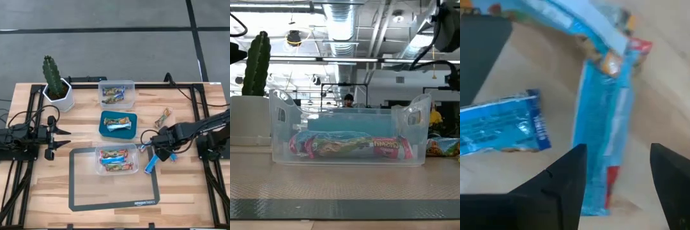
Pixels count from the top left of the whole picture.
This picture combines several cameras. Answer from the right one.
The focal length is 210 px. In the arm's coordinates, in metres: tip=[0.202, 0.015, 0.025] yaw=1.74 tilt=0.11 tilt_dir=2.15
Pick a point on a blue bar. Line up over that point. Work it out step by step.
Blue bar: at (597, 153)
Where the gripper would land: (612, 134)
Offset right in the picture: about -0.009 m
Offset up in the picture: about -0.014 m
Picture right, in the arm's axes = (cos(yaw), sin(yaw)) = (cos(1.74), sin(1.74)) = (-0.168, 0.986)
Picture up, in the arm's axes = (-sin(yaw), cos(yaw)) = (-0.986, -0.168)
Move = offset right * picture right + offset up * picture up = -0.009 * (-0.168, 0.986) + (-0.014) * (-0.986, -0.168) = (0.015, -0.007) m
Target = tip + move = (0.202, 0.015) + (0.015, -0.007) = (0.217, 0.008) m
Length of the move = sqrt(0.015^2 + (-0.007)^2) = 0.017 m
Lined up to begin with (within 0.02 m)? 0.017 < 0.02, so yes
